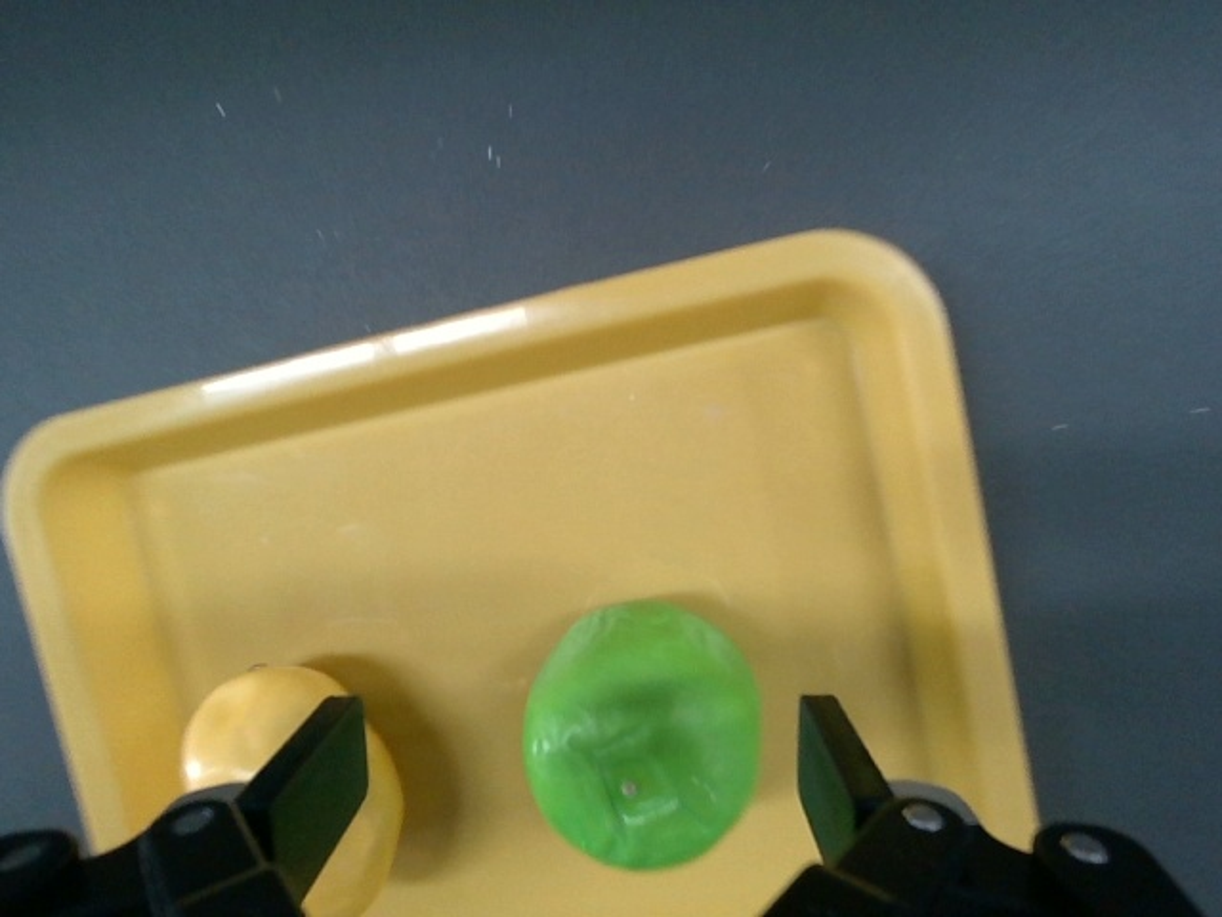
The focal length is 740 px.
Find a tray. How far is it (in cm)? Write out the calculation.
Pixel: (728, 434)
Edge pixels: (63, 742), (982, 524)
Apparent span = √((982 − 63)² + (742 − 524)²) = 945 px
True span ≈ 31.0 cm
Depth = focal length × true span ÷ apparent span = 740 × 31.0 ÷ 945 = 24.3 cm
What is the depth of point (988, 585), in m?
0.225
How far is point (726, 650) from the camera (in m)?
0.220
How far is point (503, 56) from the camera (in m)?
0.256
